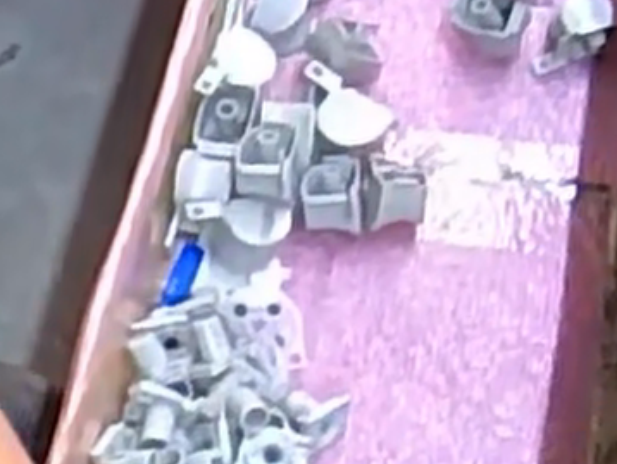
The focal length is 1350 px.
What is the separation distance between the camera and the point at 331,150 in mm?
466

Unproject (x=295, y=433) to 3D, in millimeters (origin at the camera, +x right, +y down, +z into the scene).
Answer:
(-4, 61, 417)

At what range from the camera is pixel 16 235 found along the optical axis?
1119mm

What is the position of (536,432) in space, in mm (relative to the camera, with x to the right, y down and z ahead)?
(73, 64, 441)

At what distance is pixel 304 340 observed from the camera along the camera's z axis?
44.9cm

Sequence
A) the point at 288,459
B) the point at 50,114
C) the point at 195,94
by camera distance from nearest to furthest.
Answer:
the point at 288,459
the point at 195,94
the point at 50,114

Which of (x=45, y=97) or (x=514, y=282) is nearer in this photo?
(x=514, y=282)

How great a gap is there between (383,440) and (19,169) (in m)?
0.786

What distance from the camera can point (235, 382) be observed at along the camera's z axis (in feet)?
1.369

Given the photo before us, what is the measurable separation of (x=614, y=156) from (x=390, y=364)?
115mm

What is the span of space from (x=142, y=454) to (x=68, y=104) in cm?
85.8

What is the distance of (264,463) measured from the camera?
16.15 inches

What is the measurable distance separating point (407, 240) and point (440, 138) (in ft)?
0.142

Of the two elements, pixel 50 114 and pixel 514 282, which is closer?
pixel 514 282

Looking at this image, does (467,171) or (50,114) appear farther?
(50,114)

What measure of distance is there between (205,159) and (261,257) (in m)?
0.038

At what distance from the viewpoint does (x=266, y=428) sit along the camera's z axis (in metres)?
0.415

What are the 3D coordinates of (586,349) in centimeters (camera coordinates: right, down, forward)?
(9.2, 3.9, 45.5)

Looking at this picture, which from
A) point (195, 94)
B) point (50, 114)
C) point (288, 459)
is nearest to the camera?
point (288, 459)

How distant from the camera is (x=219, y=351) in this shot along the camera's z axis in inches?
16.69

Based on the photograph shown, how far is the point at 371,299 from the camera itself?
0.460m

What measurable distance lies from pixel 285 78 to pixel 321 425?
0.126m

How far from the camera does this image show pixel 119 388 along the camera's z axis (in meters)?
0.420
